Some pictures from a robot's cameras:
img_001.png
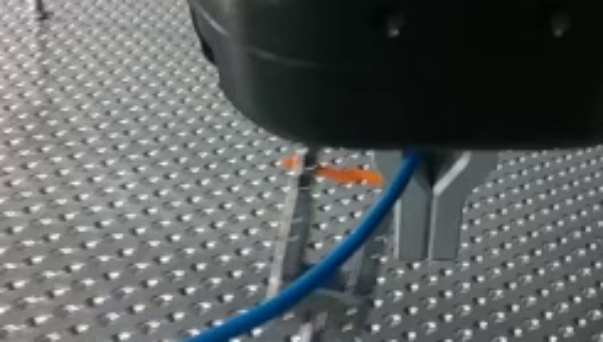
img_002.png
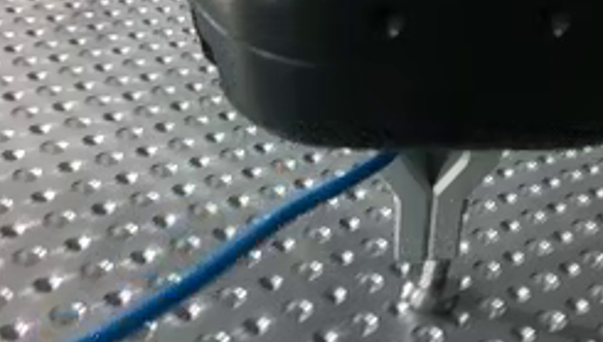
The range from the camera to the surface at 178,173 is 278mm.
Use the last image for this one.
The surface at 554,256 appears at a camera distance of 262mm.
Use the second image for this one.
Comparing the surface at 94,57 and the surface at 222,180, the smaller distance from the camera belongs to the surface at 222,180.
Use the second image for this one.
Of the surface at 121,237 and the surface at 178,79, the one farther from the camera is the surface at 178,79.
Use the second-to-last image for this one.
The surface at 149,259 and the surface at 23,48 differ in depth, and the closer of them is the surface at 149,259.
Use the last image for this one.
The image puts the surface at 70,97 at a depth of 316mm.
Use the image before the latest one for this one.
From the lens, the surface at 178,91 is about 582mm away.
